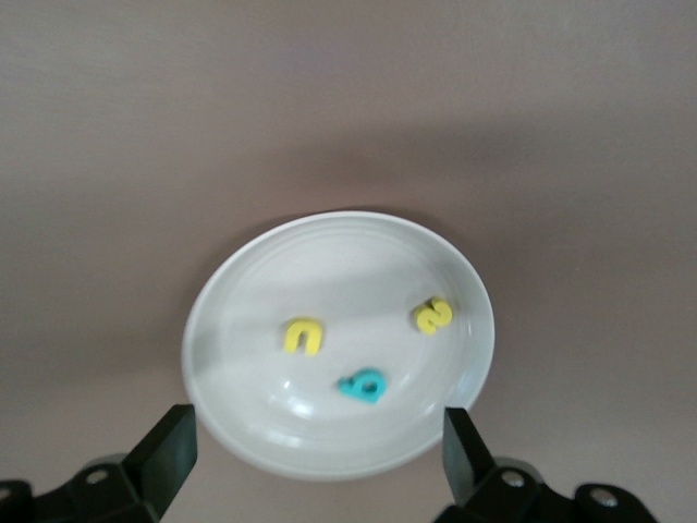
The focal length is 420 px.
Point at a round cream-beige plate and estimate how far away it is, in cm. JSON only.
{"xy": [350, 262], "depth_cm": 27.0}
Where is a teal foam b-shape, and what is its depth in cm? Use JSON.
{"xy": [363, 386], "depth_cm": 30.6}
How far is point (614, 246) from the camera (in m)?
0.296
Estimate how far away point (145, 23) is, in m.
0.216
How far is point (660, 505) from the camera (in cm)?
40.2
